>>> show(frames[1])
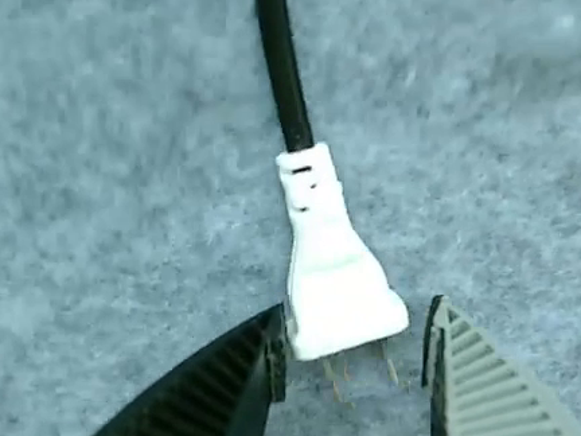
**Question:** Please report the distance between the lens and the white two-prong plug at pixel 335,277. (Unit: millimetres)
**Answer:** Around 115 millimetres

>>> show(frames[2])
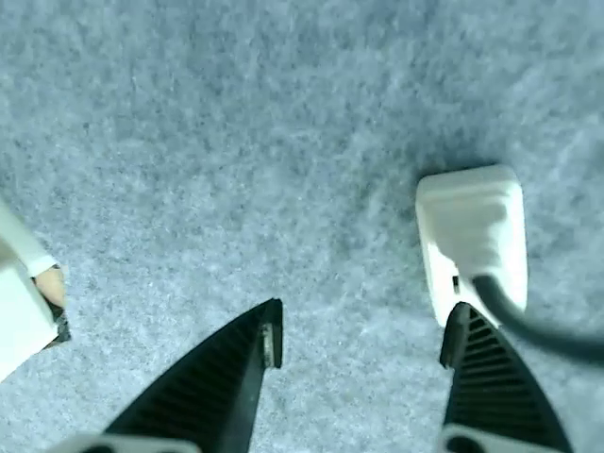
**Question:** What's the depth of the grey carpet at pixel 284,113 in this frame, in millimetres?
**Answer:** Around 144 millimetres

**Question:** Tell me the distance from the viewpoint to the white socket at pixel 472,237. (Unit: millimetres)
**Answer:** Around 119 millimetres

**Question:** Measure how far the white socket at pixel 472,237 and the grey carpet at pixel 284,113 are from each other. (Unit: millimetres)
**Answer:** Around 73 millimetres

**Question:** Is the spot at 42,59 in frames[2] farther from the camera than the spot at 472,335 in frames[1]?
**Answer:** Yes

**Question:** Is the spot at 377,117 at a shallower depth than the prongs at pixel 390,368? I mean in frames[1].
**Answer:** Yes

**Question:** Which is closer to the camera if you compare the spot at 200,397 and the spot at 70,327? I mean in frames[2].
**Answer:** The spot at 200,397

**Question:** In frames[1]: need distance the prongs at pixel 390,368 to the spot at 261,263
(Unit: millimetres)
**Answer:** Around 39 millimetres

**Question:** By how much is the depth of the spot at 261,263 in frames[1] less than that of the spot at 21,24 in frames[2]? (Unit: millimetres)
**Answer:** 29 millimetres

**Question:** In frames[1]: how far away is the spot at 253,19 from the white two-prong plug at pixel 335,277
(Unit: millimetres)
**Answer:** Around 49 millimetres

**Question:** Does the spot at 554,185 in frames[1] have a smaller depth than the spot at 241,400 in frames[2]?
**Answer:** No

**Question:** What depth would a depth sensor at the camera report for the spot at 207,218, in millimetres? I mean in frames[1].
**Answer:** Around 122 millimetres

